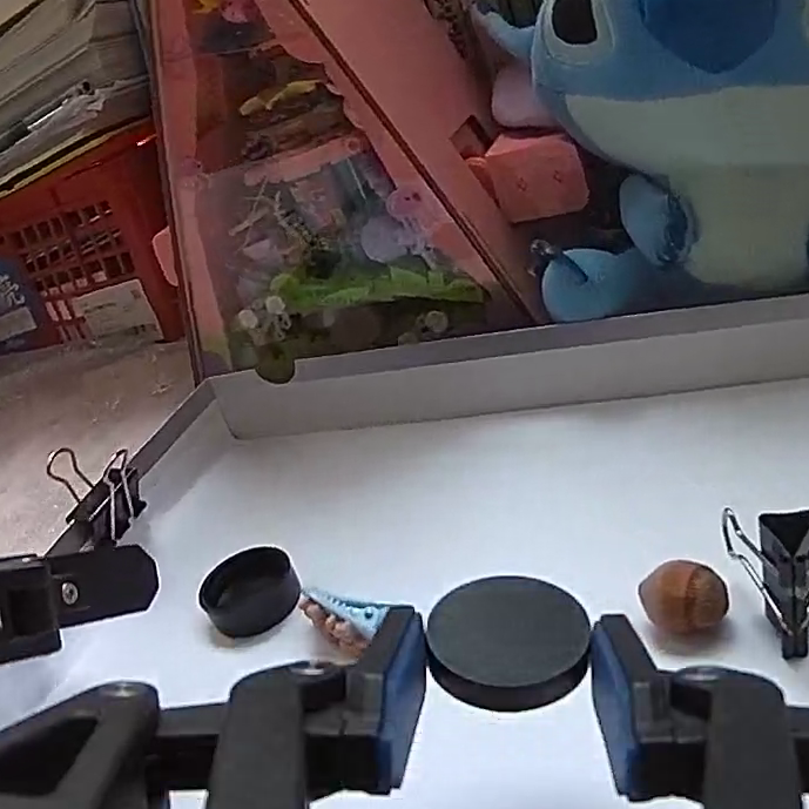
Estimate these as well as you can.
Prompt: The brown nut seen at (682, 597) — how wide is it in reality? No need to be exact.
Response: 24 mm.

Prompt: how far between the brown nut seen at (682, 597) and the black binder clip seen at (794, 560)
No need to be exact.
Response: 32 mm.

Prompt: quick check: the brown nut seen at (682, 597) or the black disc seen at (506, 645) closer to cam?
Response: The black disc.

